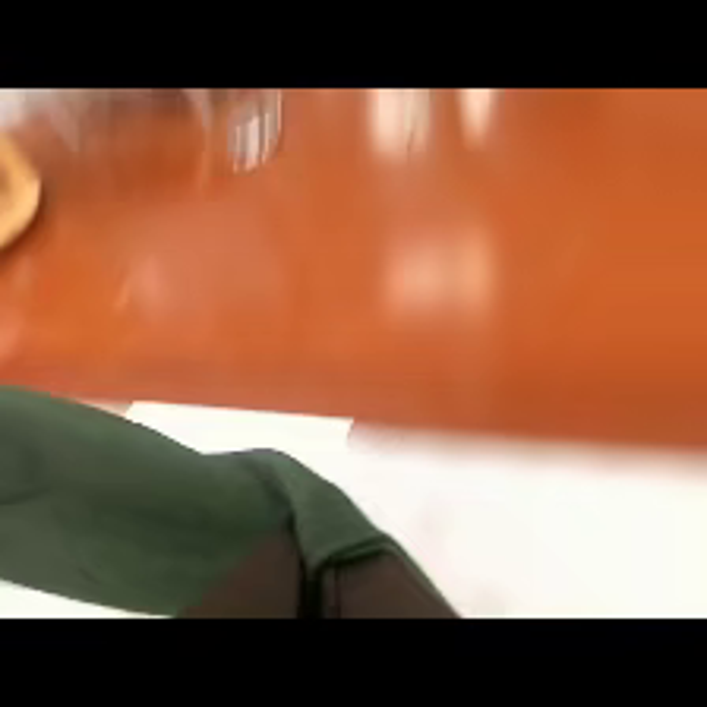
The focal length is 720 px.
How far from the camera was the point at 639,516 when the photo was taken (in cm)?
65.0

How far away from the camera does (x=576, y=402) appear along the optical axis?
27.75 inches

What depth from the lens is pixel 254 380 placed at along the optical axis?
84.2 centimetres

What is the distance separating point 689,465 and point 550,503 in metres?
0.126

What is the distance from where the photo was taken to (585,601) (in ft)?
2.081

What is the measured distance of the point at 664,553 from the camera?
2.057 ft

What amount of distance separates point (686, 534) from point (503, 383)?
21.3 cm

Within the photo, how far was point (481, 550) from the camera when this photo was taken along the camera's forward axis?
0.687 meters

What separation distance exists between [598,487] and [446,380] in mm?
182

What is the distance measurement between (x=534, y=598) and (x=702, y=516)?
16.0 centimetres

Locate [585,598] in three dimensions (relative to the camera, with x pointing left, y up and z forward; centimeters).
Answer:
(-24.4, -18.0, 63.6)

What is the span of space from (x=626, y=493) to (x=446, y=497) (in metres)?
0.165

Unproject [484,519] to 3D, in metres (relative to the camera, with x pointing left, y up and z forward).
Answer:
(-0.172, -0.123, 0.701)

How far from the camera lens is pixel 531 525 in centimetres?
68.2

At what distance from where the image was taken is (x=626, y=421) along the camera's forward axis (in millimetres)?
687

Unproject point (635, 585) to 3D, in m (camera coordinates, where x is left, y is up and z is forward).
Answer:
(-0.283, -0.166, 0.625)

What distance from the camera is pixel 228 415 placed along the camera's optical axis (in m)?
0.882

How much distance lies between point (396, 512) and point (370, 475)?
0.053 m
